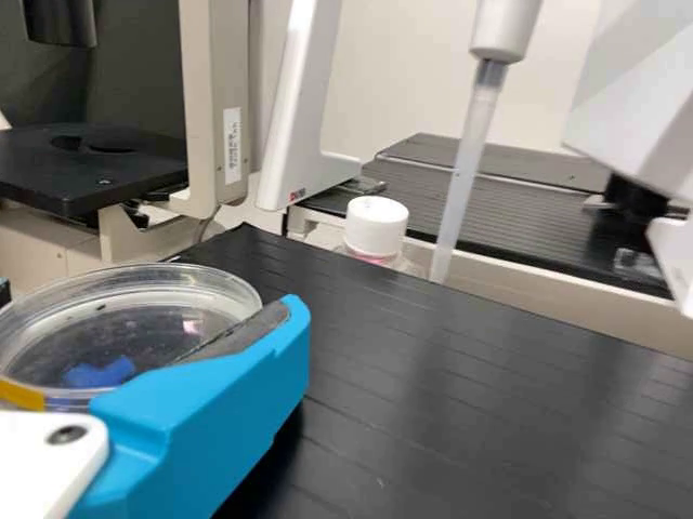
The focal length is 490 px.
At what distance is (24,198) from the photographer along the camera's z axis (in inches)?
11.82

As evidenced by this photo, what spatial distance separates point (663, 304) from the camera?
12.19 inches

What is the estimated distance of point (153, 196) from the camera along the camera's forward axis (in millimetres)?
347

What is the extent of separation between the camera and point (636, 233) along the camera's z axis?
429mm

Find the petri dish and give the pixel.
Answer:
(222, 283)

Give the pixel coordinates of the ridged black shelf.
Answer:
[466,400]
